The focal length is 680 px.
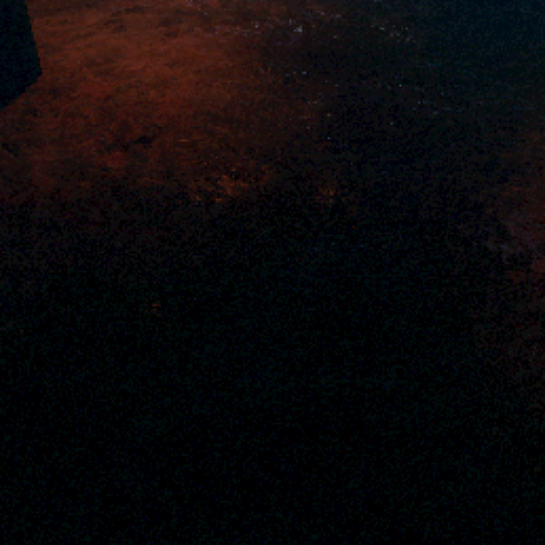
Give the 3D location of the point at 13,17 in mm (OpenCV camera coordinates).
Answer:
(-2165, -2194, 6279)

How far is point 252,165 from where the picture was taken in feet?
19.6

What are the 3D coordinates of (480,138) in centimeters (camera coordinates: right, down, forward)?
(200, -127, 622)

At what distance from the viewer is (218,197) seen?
5.73 metres

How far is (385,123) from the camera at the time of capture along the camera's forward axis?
639 centimetres

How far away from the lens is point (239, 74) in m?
6.81

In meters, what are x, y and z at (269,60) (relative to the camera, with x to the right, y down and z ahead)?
(0.02, -2.16, 7.00)

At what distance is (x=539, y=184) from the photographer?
589 cm

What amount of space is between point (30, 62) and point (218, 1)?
7.77 ft

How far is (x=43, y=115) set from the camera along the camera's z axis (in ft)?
21.1

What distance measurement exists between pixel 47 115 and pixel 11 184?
98 centimetres

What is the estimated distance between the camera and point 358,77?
7013 mm

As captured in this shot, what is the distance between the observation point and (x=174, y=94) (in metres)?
6.64

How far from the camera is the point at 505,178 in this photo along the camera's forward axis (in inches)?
233
